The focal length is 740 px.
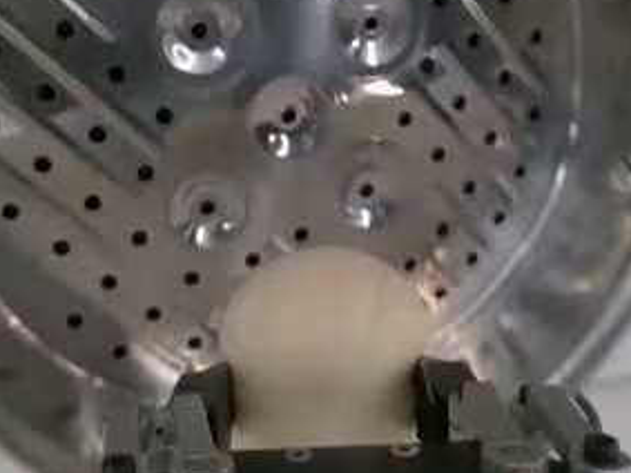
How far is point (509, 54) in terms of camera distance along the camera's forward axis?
327 mm

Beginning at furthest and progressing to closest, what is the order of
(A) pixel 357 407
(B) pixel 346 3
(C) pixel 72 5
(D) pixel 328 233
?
(D) pixel 328 233, (B) pixel 346 3, (C) pixel 72 5, (A) pixel 357 407

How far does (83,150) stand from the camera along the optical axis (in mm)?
291

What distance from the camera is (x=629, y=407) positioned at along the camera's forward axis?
22.79 inches

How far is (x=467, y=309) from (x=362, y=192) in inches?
3.22

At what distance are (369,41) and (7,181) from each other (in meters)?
0.157

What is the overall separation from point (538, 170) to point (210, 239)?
0.515 feet

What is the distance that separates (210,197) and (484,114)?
12.9cm

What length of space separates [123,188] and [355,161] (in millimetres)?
100

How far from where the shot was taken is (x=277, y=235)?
12.92 inches

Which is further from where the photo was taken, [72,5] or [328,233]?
[328,233]

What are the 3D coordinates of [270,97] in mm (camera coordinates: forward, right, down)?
(304, -19, -58)

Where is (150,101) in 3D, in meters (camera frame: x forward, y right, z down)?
(0.291, -0.066, -0.054)

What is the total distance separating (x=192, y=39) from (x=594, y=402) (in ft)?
1.457

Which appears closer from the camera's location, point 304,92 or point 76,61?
point 76,61

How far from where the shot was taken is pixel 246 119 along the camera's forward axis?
305 mm

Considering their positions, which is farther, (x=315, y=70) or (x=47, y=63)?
(x=315, y=70)

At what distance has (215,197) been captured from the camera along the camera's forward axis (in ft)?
1.031

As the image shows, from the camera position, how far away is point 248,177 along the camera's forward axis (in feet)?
1.033

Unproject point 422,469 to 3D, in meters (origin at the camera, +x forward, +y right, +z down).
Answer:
(0.161, 0.023, 0.050)

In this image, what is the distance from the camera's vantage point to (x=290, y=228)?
32.9cm

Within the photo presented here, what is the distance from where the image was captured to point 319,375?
0.216m

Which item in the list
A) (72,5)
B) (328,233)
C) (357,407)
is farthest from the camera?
(328,233)
